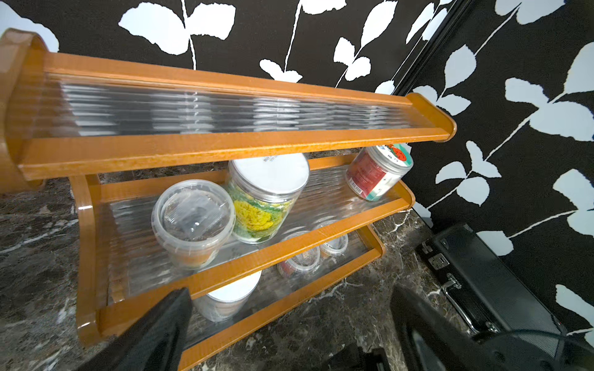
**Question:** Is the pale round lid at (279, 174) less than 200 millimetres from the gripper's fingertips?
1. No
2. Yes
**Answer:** 2. Yes

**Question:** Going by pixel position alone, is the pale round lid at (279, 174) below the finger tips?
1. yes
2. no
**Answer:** 2. no

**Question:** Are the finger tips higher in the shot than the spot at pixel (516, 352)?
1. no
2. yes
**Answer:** 2. yes

